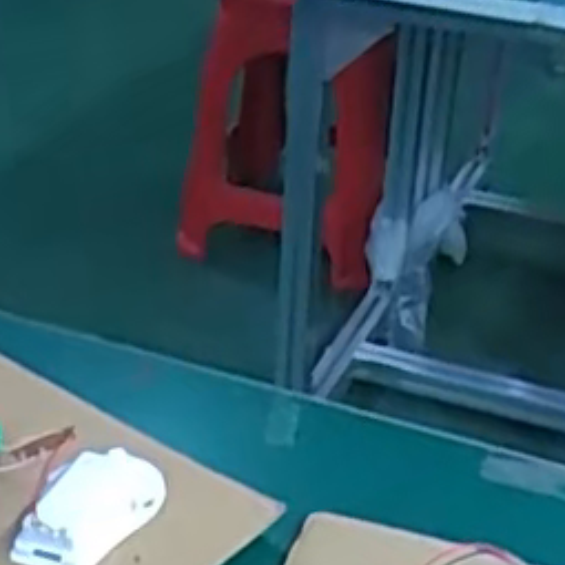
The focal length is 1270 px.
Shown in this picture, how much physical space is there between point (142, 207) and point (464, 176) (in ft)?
1.793

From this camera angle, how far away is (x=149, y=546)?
1.753 ft

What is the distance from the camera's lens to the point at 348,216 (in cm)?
199.1

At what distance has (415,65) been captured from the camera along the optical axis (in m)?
1.776

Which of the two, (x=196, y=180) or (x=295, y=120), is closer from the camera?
(x=295, y=120)

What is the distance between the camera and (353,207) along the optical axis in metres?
1.945

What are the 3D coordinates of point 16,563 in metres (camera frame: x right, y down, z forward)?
(-0.113, 0.119, 0.528)

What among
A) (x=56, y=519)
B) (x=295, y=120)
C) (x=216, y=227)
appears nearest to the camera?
(x=56, y=519)

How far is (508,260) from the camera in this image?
219.1 centimetres

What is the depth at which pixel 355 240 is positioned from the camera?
1995mm

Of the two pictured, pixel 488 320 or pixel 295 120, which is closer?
pixel 295 120

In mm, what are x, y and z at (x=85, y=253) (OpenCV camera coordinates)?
(-335, -49, 2167)

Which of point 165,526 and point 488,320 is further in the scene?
point 488,320

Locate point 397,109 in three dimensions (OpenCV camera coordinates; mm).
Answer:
(162, -242, 1833)

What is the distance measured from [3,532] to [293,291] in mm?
1248

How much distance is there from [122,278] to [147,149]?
22.4 centimetres

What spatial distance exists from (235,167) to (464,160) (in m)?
0.388

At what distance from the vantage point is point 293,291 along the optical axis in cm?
177.6

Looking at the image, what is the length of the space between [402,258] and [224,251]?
0.376 metres

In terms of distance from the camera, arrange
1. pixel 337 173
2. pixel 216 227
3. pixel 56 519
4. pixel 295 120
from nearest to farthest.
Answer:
1. pixel 56 519
2. pixel 295 120
3. pixel 337 173
4. pixel 216 227

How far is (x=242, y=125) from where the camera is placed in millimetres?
2068

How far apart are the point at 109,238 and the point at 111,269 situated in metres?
0.053

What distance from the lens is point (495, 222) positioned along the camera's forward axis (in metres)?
2.198
